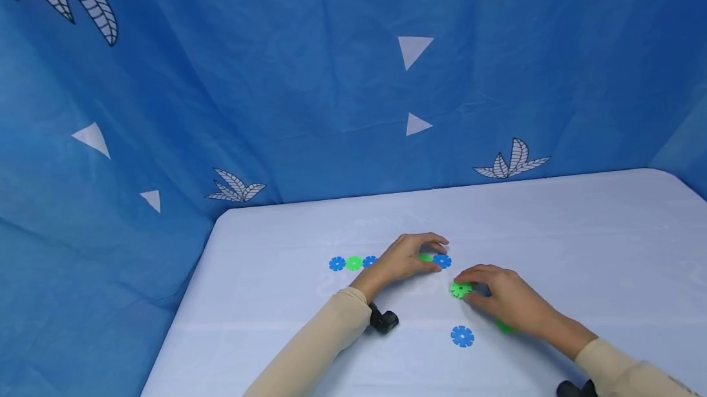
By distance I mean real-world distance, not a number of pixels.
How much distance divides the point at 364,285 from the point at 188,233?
38.4 centimetres

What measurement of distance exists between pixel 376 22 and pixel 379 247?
1.397 ft

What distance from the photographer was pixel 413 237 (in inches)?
19.95

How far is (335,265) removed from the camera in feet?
1.908

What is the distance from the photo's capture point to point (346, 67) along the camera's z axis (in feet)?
1.449

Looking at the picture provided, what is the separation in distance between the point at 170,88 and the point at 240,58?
171 mm

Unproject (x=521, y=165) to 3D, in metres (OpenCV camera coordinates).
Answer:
(0.354, -0.077, 0.627)

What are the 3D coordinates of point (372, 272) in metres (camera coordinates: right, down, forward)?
(0.029, 0.128, 0.469)

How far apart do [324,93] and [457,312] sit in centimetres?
44.7

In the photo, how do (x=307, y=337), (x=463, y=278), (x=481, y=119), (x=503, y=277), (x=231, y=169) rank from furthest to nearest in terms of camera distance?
1. (x=231, y=169)
2. (x=481, y=119)
3. (x=463, y=278)
4. (x=503, y=277)
5. (x=307, y=337)

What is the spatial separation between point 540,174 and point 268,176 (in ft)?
1.958

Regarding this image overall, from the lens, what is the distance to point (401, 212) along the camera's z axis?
25.81 inches

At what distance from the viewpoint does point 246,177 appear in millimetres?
657

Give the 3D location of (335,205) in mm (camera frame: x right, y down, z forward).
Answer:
(-43, 18, 704)

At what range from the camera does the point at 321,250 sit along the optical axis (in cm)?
60.9

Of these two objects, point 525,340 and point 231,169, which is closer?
point 525,340

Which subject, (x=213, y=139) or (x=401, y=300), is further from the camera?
(x=213, y=139)

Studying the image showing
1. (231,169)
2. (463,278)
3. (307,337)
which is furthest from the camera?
(231,169)

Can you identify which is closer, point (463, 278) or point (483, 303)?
point (483, 303)

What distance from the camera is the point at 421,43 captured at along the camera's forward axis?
0.417 meters

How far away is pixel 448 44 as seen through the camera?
16.74 inches

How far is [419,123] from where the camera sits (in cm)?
53.6

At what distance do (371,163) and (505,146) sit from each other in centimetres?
26.8
